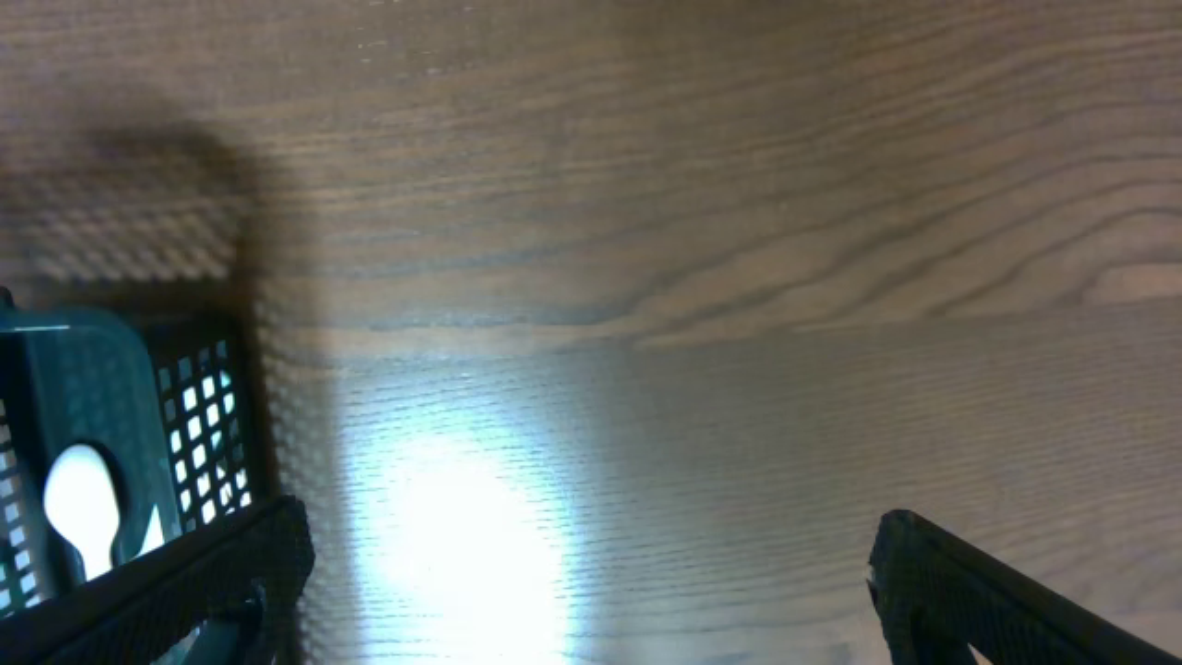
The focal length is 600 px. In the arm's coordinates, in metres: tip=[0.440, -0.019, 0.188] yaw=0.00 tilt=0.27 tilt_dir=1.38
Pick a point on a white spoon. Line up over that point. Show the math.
White spoon: pixel (80, 490)
Where the gripper would land: (567, 333)
Error right in the picture ≈ -0.238 m
Error up in the picture ≈ -0.075 m
Picture right, in the arm's axes = (cos(yaw), sin(yaw)) = (cos(0.00), sin(0.00)) = (1.000, 0.000)
Picture up, in the arm's axes = (-sin(yaw), cos(yaw)) = (0.000, 1.000)
Move = error right * picture right + error up * picture up = -0.238 * (1.000, 0.000) + (-0.075) * (0.000, 1.000) = (-0.238, -0.075) m
Target = tip + move = (0.440, -0.019) + (-0.238, -0.075) = (0.202, -0.094) m
Length of the move = sqrt((-0.238)^2 + (-0.075)^2) = 0.250 m
Lined up before moving (within 0.02 m)? 0.250 >= 0.02, so no
